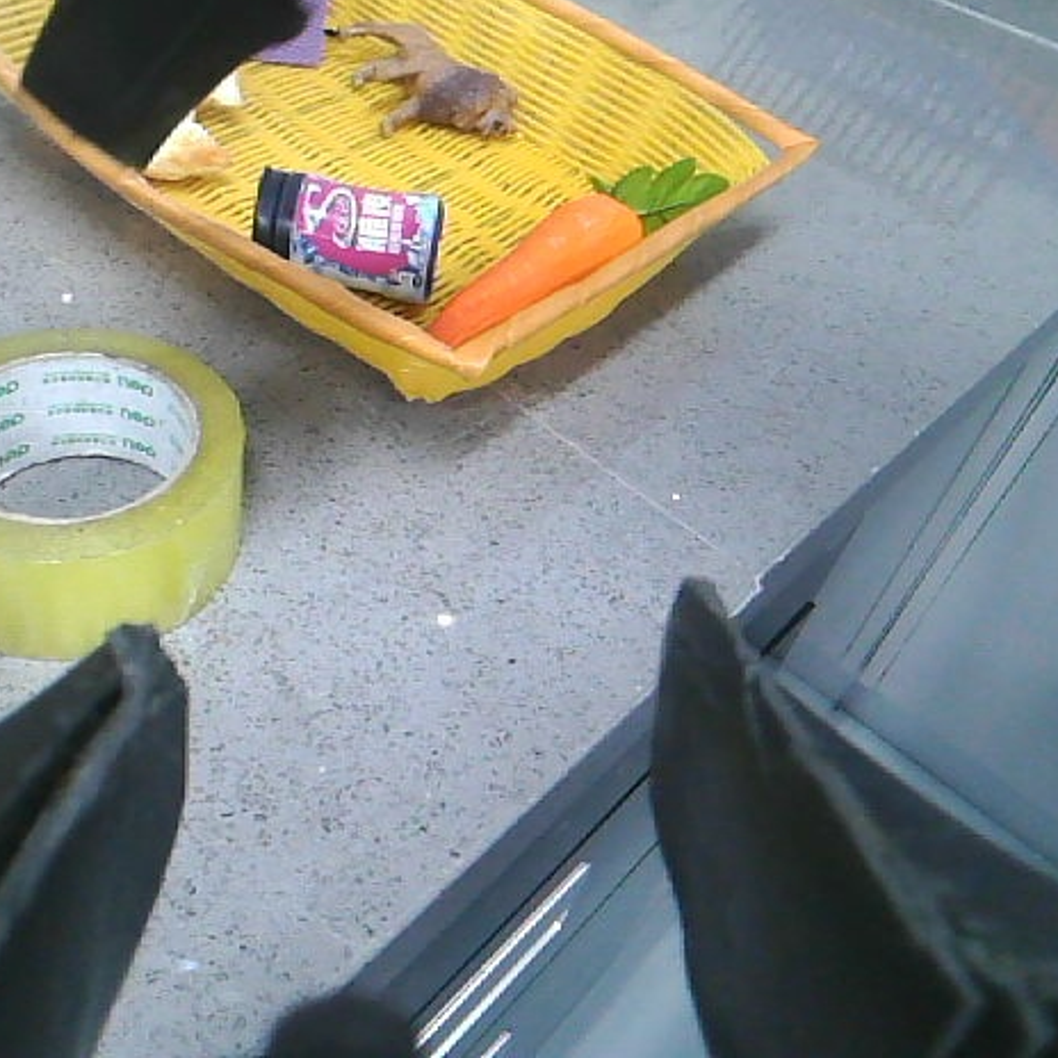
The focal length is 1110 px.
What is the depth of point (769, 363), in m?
0.53
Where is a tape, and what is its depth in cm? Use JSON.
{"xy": [26, 584], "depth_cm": 33.1}
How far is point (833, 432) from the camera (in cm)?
49.4
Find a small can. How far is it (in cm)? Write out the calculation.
Location: (370, 238)
Opposite edges: (254, 219), (436, 251)
Size in pixels = √((436 − 254)² + (251 − 219)²) = 185 px
Physical size ≈ 7.7 cm
Distance = focal length × physical size / size in pixels = 1110 × 7.7 / 185 = 46.2 cm
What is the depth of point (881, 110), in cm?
75.3
